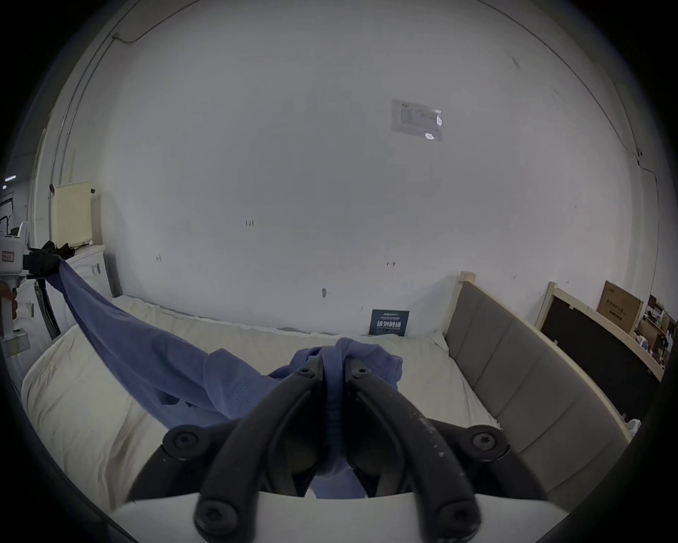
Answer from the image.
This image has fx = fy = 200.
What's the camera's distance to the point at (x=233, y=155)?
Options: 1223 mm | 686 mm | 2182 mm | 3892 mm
686 mm
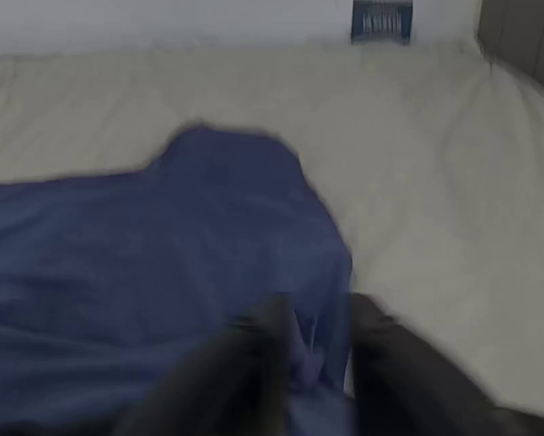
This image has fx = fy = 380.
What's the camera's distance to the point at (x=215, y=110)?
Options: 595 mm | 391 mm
595 mm
